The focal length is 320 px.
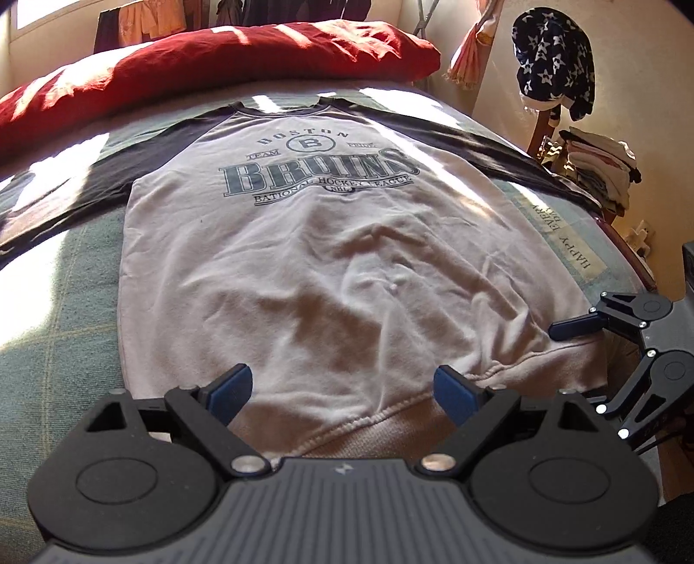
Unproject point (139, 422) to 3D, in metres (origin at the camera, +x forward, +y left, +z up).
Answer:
(0.066, 0.052, -0.033)

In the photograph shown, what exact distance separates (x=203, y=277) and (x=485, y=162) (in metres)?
0.449

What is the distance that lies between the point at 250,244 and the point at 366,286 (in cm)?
10.2

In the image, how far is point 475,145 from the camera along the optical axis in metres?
0.479

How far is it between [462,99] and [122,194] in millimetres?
2114

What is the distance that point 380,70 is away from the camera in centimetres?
74.0

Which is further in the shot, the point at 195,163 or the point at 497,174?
the point at 497,174

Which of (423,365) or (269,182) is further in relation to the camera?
(269,182)

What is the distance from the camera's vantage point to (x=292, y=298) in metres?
0.216

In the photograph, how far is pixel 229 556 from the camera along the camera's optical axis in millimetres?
34

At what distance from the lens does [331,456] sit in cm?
16.1

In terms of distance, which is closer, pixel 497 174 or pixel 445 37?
pixel 497 174

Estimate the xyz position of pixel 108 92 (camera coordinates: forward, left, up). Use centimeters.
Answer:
(45.9, 51.3, 43.7)

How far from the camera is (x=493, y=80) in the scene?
4.704 ft

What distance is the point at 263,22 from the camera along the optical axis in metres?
1.055

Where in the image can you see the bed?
[57, 347]

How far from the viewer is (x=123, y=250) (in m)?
0.226

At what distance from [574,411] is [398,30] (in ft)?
3.650
